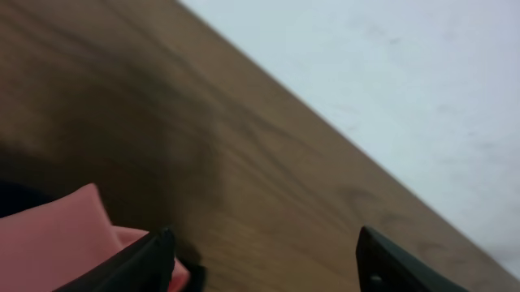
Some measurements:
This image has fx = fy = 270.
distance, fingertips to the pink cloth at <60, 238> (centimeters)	14.4
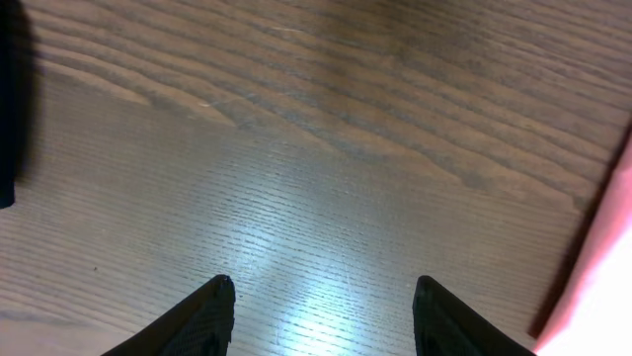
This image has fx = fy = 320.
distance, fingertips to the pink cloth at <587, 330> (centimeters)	25.2
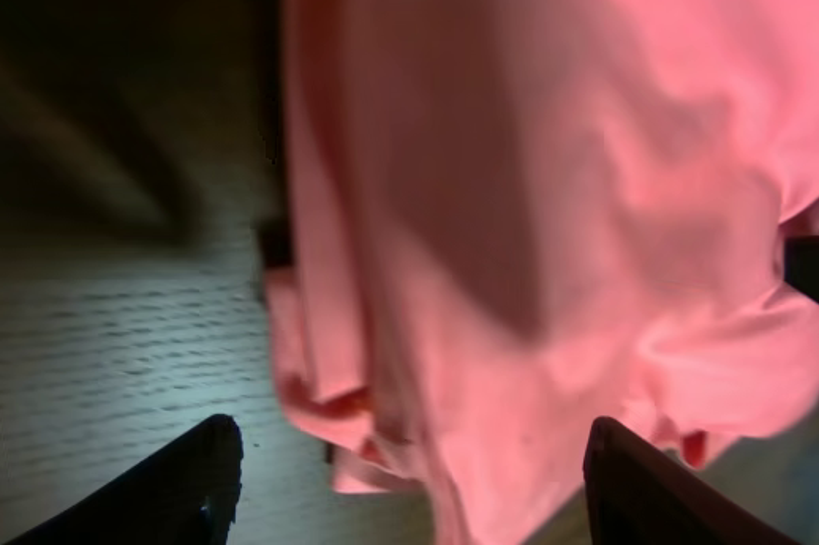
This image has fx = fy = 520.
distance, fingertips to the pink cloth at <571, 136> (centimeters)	6.7
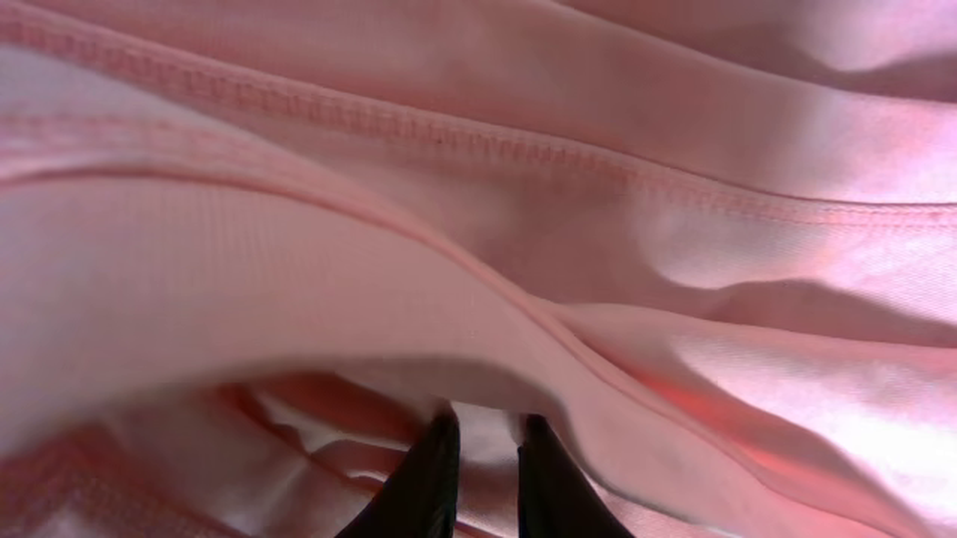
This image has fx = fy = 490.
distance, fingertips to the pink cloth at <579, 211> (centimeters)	4.9
